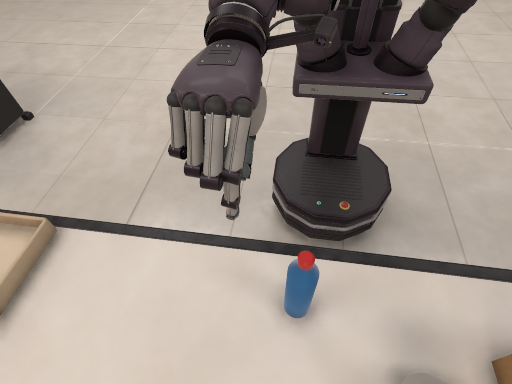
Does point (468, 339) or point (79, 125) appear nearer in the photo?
point (468, 339)

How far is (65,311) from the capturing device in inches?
24.12

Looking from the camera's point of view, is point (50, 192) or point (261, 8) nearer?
point (261, 8)

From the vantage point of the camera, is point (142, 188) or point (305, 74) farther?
point (142, 188)

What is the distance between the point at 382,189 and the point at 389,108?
3.711 ft

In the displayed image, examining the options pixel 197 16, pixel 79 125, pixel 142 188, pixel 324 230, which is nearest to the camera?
pixel 324 230

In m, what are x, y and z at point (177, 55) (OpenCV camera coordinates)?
(-0.783, -1.361, 2.974)

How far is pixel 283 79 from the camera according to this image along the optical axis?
2.626 metres

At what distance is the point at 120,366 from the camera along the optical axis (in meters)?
0.546

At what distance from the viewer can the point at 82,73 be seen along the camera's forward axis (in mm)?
2802

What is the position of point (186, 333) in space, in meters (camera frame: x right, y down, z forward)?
(-0.135, 0.275, 0.578)

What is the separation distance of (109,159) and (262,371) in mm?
1893

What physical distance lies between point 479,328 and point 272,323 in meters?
0.394

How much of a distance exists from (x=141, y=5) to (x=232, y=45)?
178.61 inches

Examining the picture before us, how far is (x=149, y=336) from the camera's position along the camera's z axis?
1.893 ft

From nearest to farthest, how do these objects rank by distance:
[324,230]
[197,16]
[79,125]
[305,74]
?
[305,74] < [324,230] < [79,125] < [197,16]

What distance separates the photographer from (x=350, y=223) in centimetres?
138.8

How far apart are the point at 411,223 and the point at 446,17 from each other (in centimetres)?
107.9

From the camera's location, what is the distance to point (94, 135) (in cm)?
220.8

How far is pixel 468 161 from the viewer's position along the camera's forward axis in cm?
192.3

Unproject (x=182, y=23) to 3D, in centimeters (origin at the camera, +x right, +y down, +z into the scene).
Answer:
(-85.7, -196.5, 347.7)

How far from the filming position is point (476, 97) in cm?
236.7

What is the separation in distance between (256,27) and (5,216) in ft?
2.536
